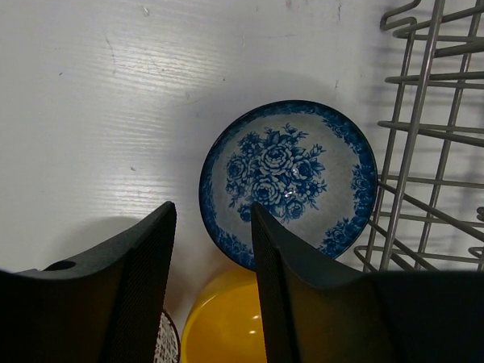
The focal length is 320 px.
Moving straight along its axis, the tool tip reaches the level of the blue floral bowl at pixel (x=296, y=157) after 3.3 in.
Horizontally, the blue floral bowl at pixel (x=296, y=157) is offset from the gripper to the right.
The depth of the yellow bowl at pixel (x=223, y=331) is 10.2 in.
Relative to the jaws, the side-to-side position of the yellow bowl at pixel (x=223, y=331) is 0.2 in to the right.
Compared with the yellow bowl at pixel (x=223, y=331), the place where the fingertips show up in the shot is higher.
